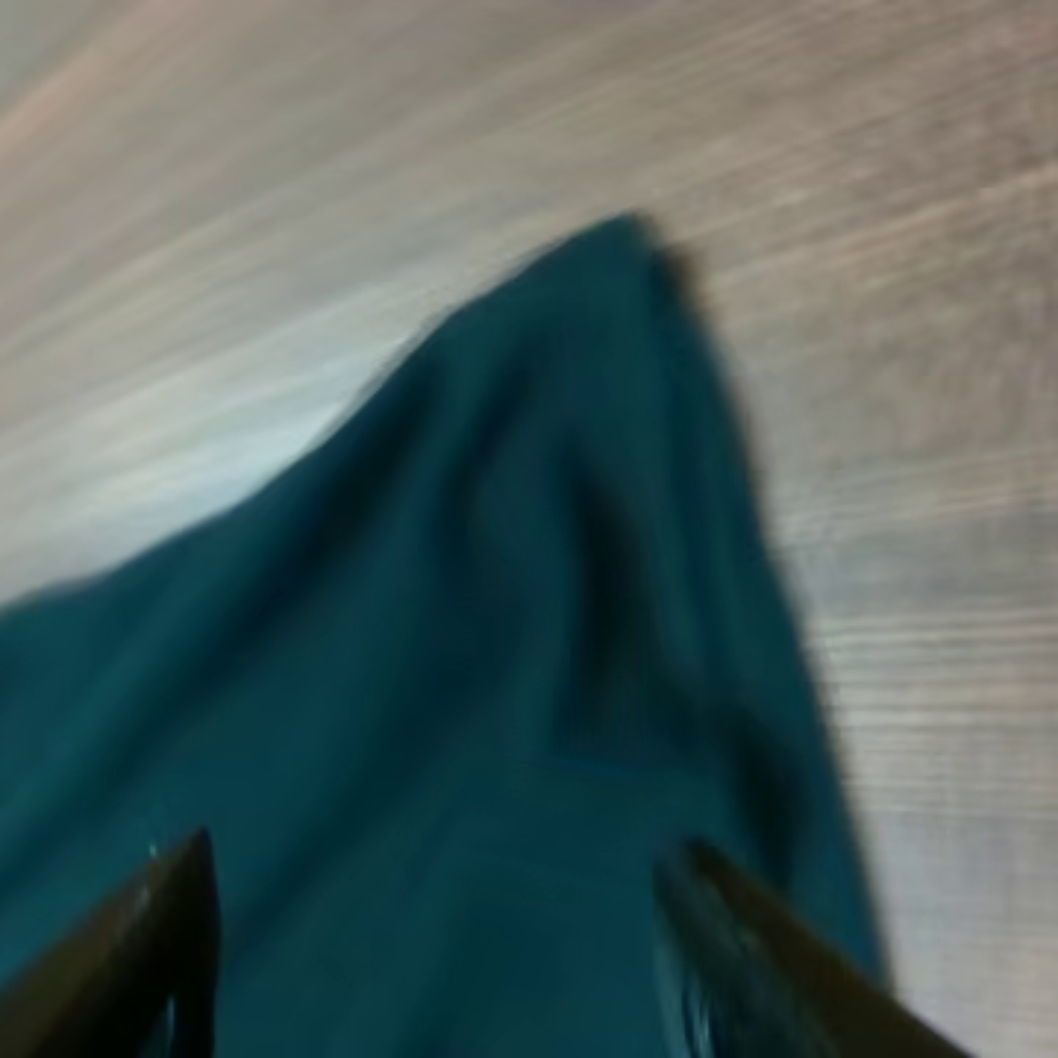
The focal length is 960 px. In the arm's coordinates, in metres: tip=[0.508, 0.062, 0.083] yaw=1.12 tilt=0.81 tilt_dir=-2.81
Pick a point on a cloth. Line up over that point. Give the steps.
Cloth: pixel (442, 677)
Spot straight below the gripper: (774, 767)
Offset right in the picture ≈ -0.075 m
Offset up in the picture ≈ 0.013 m
Picture right, in the arm's axes = (cos(yaw), sin(yaw)) = (cos(1.12), sin(1.12)) = (0.436, 0.900)
Picture up, in the arm's axes = (-sin(yaw), cos(yaw)) = (-0.900, 0.436)
Move = offset right × picture right + offset up × picture up = -0.075 × (0.436, 0.900) + 0.013 × (-0.900, 0.436) = (-0.044, -0.062) m
New position = tip + move = (0.508, 0.062) + (-0.044, -0.062) = (0.464, 0.000) m
Length of the move = √((-0.044)² + (-0.062)²) = 0.076 m
Lined up before the move (within 0.02 m)? 0.076 ≥ 0.02, so no
